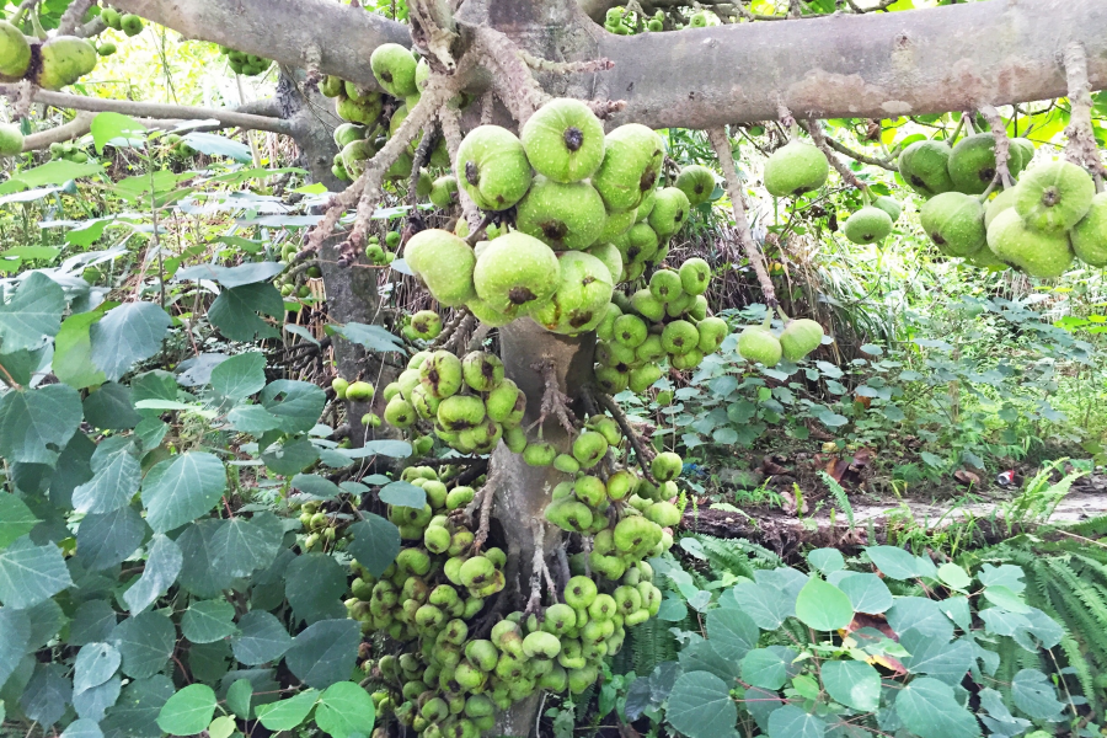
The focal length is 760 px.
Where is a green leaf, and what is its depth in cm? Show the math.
Position in the image: (231, 273)
Edge pixels: (174, 277), (285, 267)
Size in pixels = sqrt((285 - 174)^2 + (277 - 267)^2) = 111 px
True size ≈ 8.3 cm
Distance from the camera = focal length * true size / size in pixels = 760 * 8.3 / 111 = 56.8 cm
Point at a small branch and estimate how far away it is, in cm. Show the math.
Position in the image: (741, 213)
Edge pixels: (715, 128), (771, 309)
Size in pixels = sqrt((771 - 715)^2 + (309 - 128)^2) = 189 px
True size ≈ 12.1 cm
Distance from the camera = focal length * true size / size in pixels = 760 * 12.1 / 189 = 48.7 cm
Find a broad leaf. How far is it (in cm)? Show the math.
Position in the image: (182, 490)
Edge pixels: (146, 515), (220, 461)
Size in pixels = sqrt((220 - 146)^2 + (515 - 461)^2) = 92 px
True size ≈ 5.7 cm
Distance from the camera = focal length * true size / size in pixels = 760 * 5.7 / 92 = 47.1 cm
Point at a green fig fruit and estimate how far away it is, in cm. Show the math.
Position in the image: (561, 214)
Edge pixels: (519, 206), (604, 222)
Size in pixels = sqrt((604 - 519)^2 + (222 - 206)^2) = 86 px
True size ≈ 4.2 cm
Distance from the camera = focal length * true size / size in pixels = 760 * 4.2 / 86 = 37.1 cm
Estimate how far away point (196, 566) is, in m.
0.513
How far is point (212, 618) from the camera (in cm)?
52.7
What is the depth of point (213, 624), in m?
0.526
